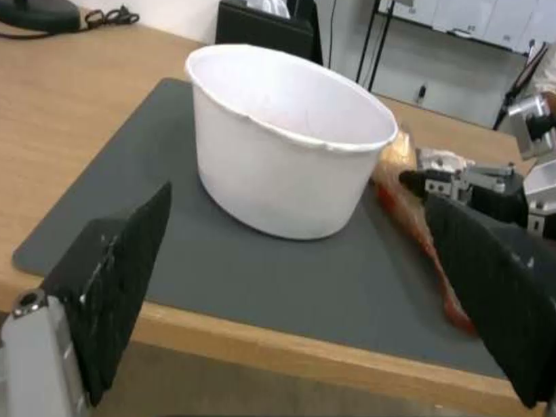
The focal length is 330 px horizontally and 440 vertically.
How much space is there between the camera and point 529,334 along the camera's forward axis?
0.264 ft

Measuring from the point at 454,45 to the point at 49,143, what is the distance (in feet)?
10.927

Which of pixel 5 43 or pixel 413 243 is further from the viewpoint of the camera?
pixel 5 43

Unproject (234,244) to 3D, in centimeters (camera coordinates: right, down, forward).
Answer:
(-4.1, 2.5, 30.5)

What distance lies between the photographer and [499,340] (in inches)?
3.55

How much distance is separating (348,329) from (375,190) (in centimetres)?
21.1

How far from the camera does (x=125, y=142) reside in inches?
14.93

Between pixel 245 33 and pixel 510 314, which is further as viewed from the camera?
pixel 245 33

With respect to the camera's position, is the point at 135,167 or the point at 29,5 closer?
the point at 135,167

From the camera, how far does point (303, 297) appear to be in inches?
11.11

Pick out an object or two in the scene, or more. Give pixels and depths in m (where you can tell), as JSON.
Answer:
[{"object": "white bowl", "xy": [286, 141], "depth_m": 0.265}, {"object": "clear plastic tray", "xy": [422, 243]}]

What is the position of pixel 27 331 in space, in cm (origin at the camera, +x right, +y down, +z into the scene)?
(-5.1, 1.9, 6.6)

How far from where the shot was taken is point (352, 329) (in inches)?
10.68

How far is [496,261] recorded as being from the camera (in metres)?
0.090

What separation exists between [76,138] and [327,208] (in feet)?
0.940

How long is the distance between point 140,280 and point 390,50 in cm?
321.2

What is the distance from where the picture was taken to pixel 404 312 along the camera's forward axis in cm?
29.9

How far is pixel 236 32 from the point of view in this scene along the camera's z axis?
665 mm
